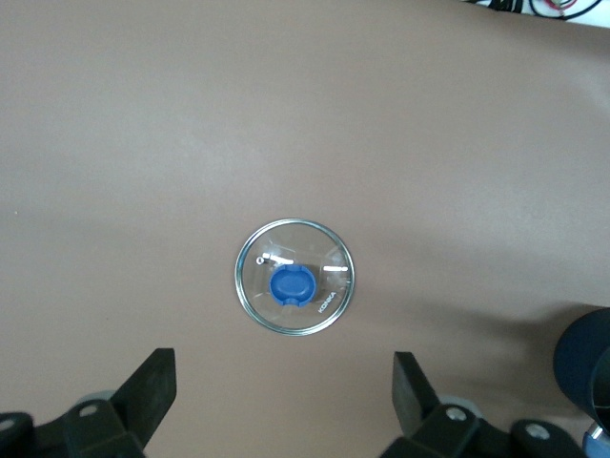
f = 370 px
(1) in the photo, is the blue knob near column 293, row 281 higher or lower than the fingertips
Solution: Higher
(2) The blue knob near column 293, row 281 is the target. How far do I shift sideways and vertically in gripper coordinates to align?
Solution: Left by 1.0 cm, down by 3.1 cm
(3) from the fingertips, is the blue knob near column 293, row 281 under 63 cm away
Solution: Yes
